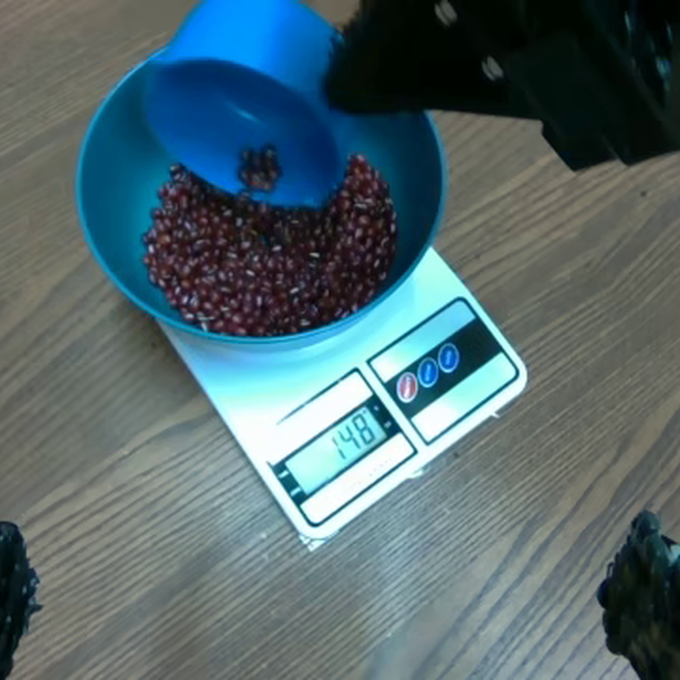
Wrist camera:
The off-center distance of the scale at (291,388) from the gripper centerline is 21 mm left.
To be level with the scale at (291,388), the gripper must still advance 211 mm.
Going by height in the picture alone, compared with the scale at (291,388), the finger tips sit lower.
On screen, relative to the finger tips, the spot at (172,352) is higher.
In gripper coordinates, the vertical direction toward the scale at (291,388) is down.
